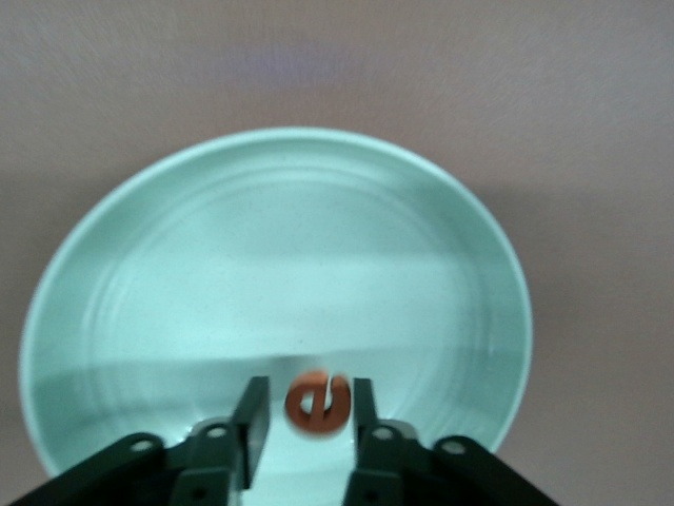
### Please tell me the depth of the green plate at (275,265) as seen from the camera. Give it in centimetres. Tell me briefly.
From where the picture was taken, the green plate at (275,265) is about 16.4 centimetres away.

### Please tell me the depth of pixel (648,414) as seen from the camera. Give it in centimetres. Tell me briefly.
From where the picture was taken, pixel (648,414) is about 23.3 centimetres away.

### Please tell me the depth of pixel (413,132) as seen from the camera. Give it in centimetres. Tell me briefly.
From where the picture was taken, pixel (413,132) is about 16.7 centimetres away.

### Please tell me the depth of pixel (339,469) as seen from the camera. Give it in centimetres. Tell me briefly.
From where the picture was taken, pixel (339,469) is about 20.0 centimetres away.

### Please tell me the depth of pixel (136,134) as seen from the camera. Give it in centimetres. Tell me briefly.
From where the picture was taken, pixel (136,134) is about 15.0 centimetres away.

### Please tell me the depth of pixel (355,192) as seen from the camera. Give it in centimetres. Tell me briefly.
From where the picture was taken, pixel (355,192) is about 15.7 centimetres away.

